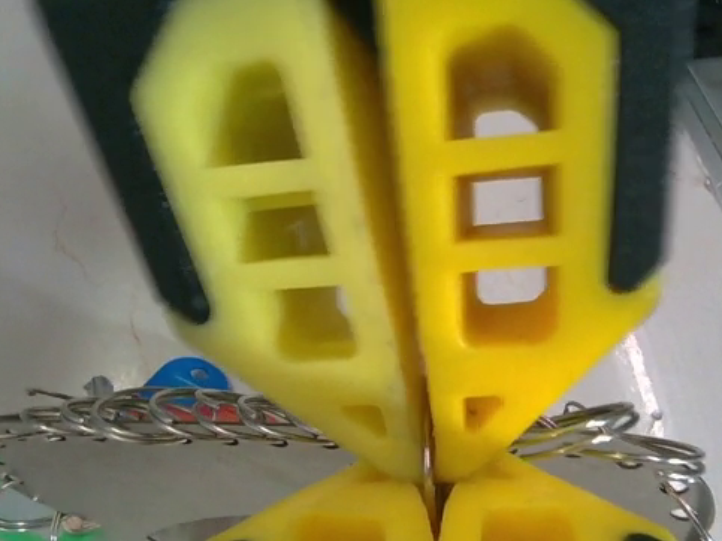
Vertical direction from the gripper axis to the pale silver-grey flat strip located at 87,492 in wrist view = Down
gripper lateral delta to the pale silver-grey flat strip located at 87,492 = Left 8 cm
